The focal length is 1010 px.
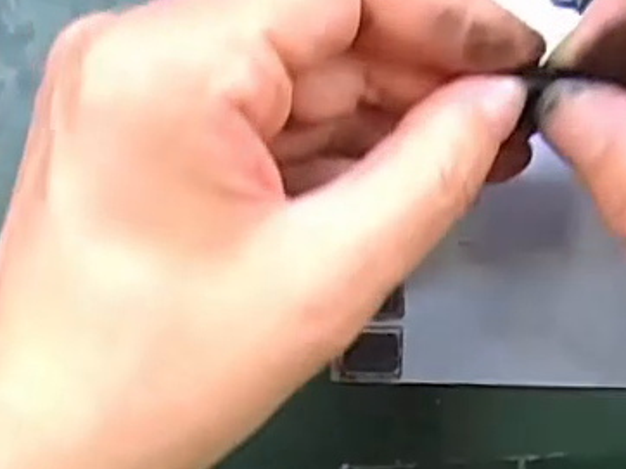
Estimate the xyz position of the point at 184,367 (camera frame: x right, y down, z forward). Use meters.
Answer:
(-0.021, 0.022, 0.166)

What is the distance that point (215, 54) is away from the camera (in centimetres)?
15.9

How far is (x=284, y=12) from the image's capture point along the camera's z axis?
16.5 centimetres

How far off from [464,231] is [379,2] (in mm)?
93

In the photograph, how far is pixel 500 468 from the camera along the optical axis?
333mm

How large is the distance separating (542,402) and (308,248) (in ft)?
0.61

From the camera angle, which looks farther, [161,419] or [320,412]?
[320,412]

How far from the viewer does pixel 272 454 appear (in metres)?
0.33

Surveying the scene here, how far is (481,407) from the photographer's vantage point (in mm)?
332

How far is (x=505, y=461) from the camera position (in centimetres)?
33.3

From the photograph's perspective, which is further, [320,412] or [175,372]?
[320,412]

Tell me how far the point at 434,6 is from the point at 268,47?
35mm

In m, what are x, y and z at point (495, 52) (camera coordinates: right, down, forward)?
(0.034, -0.034, 0.186)

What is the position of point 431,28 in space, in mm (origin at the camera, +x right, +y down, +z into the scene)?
(21, -37, 181)

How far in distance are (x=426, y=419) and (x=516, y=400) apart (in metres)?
0.03

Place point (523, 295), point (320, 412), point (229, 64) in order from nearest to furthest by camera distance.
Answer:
point (229, 64)
point (523, 295)
point (320, 412)

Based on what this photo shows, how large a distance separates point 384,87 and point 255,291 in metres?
0.05

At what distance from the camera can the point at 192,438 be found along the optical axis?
0.17m

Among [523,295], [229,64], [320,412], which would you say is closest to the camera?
[229,64]

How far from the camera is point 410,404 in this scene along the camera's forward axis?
33.3cm

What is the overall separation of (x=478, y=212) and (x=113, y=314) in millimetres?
120

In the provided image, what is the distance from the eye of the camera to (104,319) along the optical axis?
163 mm
